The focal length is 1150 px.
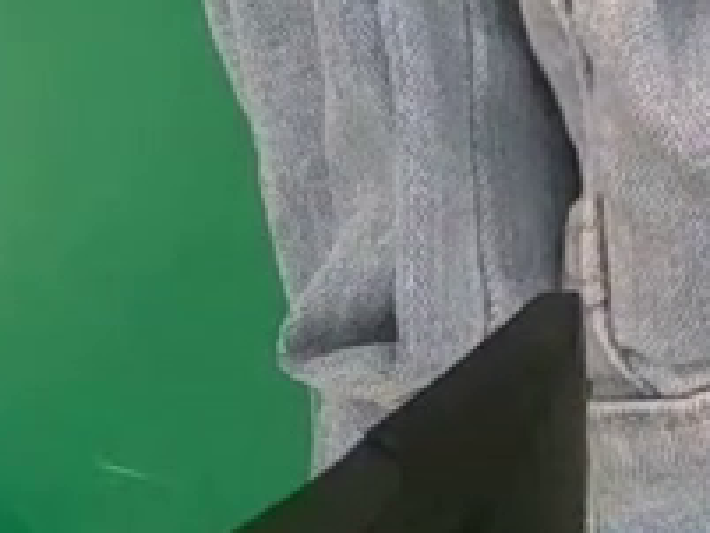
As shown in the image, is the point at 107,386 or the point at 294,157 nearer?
the point at 294,157

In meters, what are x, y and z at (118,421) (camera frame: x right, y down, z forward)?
(-0.047, 0.032, 0.260)

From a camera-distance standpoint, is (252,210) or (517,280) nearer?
(517,280)

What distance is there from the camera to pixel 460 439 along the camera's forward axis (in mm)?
77

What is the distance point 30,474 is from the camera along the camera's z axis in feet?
0.882

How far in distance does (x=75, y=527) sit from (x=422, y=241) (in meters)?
0.138

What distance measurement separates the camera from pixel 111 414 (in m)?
0.260

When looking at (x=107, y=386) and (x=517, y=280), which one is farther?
(x=107, y=386)

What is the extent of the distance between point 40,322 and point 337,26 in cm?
11.2

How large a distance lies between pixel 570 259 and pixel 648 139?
0.026 meters

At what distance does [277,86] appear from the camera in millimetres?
192

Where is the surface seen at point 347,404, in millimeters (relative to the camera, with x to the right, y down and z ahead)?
(0, 21, 182)

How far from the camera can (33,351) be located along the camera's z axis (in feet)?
0.852

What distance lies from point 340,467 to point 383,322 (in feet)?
0.313

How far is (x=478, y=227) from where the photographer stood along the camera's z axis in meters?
0.167

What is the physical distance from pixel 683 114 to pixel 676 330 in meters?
0.032

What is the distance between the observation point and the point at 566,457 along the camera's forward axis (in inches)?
3.68

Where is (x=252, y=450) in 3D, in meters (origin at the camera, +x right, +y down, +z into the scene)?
(-0.020, 0.038, 0.255)

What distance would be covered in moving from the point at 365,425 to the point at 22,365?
10.4 cm

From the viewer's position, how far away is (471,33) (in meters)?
0.166

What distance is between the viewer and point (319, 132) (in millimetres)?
188
